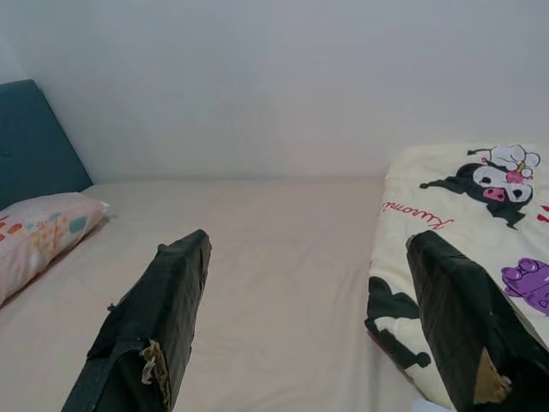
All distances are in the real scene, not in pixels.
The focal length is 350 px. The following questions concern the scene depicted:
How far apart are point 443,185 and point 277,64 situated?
49.5 centimetres

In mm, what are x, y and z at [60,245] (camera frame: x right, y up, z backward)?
(-576, -117, -944)

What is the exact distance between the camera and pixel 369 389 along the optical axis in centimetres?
46.8

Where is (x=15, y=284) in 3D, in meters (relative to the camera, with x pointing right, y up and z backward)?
(-0.632, -0.203, -0.857)

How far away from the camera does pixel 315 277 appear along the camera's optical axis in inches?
26.67

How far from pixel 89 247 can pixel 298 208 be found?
1.950 ft

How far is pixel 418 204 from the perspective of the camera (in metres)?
0.712

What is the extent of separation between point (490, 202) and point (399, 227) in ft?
0.614

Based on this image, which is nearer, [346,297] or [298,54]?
[346,297]

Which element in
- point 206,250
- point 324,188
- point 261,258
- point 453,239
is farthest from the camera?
point 324,188

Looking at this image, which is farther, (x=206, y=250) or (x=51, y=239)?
(x=51, y=239)

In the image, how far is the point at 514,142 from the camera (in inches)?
30.14

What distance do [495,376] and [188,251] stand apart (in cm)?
7.0

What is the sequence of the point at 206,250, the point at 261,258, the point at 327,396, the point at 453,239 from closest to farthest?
the point at 206,250, the point at 327,396, the point at 453,239, the point at 261,258

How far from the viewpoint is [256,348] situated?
57.0 cm

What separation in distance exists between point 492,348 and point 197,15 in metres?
1.008

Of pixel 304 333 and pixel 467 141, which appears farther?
pixel 467 141

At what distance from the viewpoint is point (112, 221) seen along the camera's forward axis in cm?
108.4

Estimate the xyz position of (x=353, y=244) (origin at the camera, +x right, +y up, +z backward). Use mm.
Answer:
(169, -89, -732)

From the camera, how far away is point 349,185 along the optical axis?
3.079 feet

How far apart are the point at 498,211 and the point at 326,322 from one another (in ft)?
1.277

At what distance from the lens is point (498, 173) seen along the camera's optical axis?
727 mm

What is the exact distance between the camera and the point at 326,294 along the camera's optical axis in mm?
632
